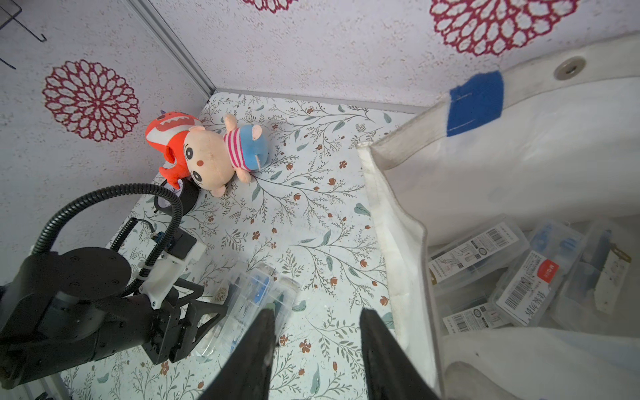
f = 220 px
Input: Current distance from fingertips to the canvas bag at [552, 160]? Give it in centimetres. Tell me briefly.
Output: The distance from the fingertips to the canvas bag at [552, 160] is 27.4 cm.
